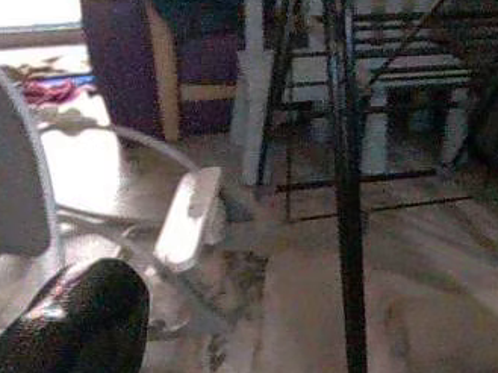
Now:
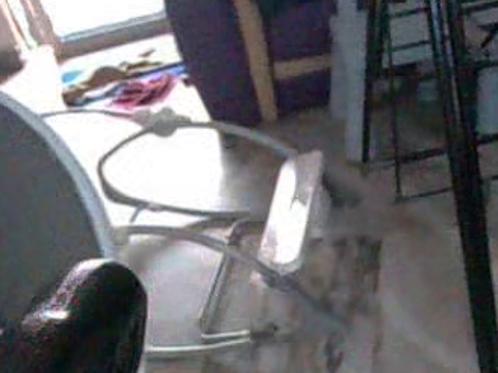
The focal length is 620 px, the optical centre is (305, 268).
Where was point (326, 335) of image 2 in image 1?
[210, 336]
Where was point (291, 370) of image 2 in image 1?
[175, 364]
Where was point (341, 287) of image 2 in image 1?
[227, 295]
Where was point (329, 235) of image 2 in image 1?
[220, 245]
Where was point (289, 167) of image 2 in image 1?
[189, 178]
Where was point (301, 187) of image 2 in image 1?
[200, 197]
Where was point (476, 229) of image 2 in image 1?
[353, 238]
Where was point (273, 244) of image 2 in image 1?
[167, 246]
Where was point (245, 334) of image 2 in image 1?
hidden
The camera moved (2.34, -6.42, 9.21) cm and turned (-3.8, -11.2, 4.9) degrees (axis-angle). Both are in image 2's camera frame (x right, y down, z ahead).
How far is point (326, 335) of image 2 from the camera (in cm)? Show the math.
Same point in image 1: (210, 336)
Lens distortion: small
With the camera's turn undone = (210, 336) rotated by (3.8, 11.2, -4.9) degrees = (336, 297)
Disparity in y = 297 - 335 = -38 px
Pixels from centre = 297 - 268 = 29 px
Depth = (focal length * move down - pixels from centre * move ahead) / disparity = (620 * (-6.42) - 29 * 9.21) / (-38) = (-3980.4 - 267.09) / (-38) = -4247.49 / (-38) = 111.8 cm
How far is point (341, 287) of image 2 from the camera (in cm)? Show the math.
Same point in image 1: (227, 295)
Lens distortion: small
With the camera's turn undone = (227, 295) rotated by (3.8, 11.2, -4.9) degrees = (349, 255)
Disparity in y = 255 - 287 = -32 px
Pixels from centre = 255 - 268 = -13 px
Depth = (focal length * move down - pixels from centre * move ahead) / disparity = (620 * (-6.42) - (-13) * 9.21) / (-32) = (-3980.4 - (-119.73)) / (-32) = -3860.67 / (-32) = 120.6 cm
